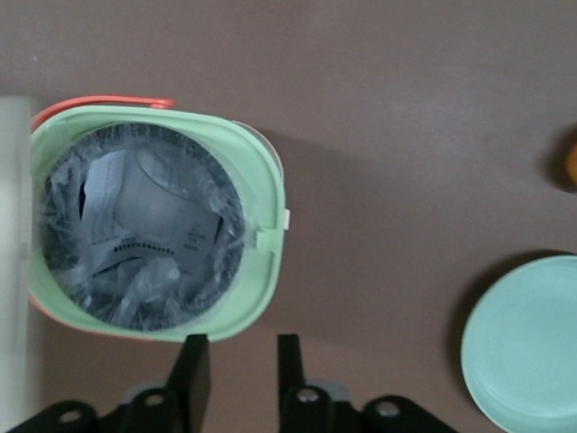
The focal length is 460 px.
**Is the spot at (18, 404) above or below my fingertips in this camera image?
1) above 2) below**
2

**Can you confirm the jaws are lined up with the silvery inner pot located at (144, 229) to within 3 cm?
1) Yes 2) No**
2

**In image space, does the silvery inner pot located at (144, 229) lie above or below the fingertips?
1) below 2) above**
2

